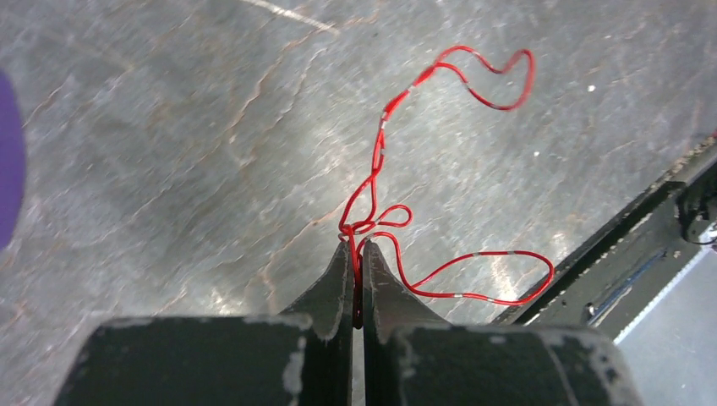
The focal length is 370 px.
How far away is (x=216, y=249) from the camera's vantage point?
236 millimetres

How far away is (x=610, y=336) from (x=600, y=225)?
0.472ft

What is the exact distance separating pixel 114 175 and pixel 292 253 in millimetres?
117

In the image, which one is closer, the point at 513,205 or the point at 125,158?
the point at 125,158

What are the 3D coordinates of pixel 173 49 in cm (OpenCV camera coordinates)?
(-11.1, -9.0, 21.1)

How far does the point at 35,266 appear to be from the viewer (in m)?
0.20

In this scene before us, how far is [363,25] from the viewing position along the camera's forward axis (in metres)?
0.26

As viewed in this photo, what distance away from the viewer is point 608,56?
1.218ft

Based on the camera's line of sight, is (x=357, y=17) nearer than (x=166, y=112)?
No

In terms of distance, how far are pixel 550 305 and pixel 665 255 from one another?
7.96 inches

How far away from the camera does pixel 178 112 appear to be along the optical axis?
0.22m

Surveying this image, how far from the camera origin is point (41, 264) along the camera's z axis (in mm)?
199

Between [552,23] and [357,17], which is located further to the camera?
[552,23]

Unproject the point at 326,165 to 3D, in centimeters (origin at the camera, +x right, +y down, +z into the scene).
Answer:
(-2.7, -2.7, 26.0)

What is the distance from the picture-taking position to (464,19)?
0.29 m

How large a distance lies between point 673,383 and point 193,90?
2.333 feet

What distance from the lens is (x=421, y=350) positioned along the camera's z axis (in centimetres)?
3.2
